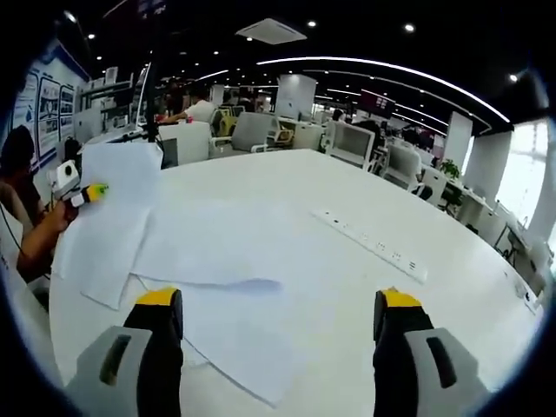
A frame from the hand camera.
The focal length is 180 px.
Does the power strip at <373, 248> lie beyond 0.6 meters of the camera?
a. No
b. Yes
a

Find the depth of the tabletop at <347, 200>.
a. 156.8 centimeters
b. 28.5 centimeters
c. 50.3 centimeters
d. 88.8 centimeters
c

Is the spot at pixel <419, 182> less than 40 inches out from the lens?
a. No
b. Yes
a

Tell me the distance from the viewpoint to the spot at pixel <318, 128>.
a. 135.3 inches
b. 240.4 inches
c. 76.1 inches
a

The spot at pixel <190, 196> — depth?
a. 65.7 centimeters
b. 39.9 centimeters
b

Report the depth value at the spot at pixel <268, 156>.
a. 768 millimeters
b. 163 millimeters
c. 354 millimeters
a

